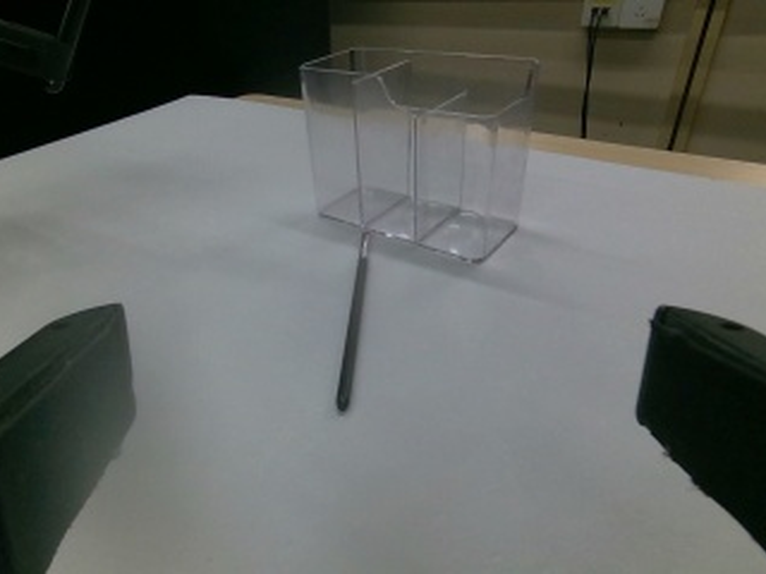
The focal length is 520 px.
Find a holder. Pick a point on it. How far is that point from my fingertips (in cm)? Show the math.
Where the fingertips would meet: at (377, 316), depth ≈ 11.2 cm
Holder: at (417, 113), depth ≈ 27.3 cm
Ahead = object depth − fingertip depth = 27.3 − 11.2 = 16.1 cm
Right of the fingertips ≈ 3.4 cm
Down from the fingertips ≈ -9.7 cm
Distance = √(ahead² + right² + down²) = √(16.1² + 3.4² + (-9.7)²) = 19.1 cm
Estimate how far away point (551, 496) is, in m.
0.178
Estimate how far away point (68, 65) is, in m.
0.316
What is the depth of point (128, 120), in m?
0.614
